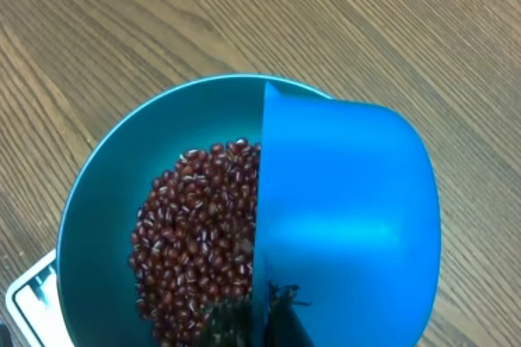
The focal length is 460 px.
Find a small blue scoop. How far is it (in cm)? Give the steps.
Location: (348, 207)
Edge pixels: (256, 226), (441, 236)
Span in the image = √((441 - 256)² + (236 - 226)²) = 185 px
Actual span ≈ 4.5 cm
Depth = focal length · actual span / span in the image = 460 · 4.5 / 185 = 11.2 cm
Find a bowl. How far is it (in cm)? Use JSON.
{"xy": [205, 112], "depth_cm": 24.7}
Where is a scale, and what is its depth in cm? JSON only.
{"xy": [31, 298], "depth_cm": 28.4}
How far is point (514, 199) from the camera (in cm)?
31.4
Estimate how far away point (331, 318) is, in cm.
10.3
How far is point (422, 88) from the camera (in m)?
0.332
